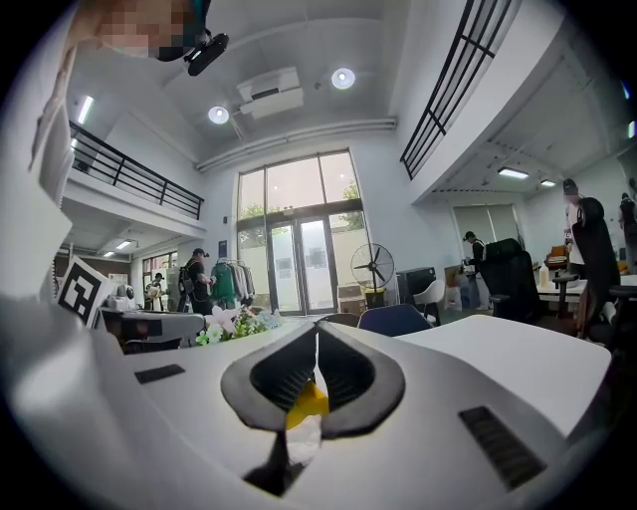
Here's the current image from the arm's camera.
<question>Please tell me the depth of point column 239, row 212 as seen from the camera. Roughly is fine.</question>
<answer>403 centimetres</answer>
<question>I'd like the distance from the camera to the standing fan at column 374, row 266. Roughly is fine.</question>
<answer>241 centimetres</answer>
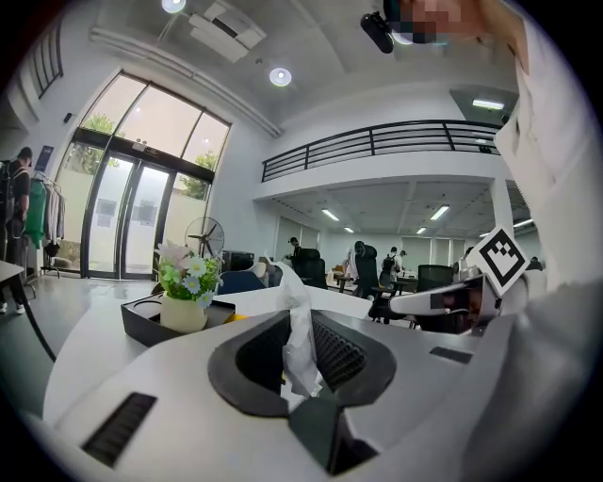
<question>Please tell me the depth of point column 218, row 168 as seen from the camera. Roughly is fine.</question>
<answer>308 centimetres</answer>
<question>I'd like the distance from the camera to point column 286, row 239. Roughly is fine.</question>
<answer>529 centimetres</answer>
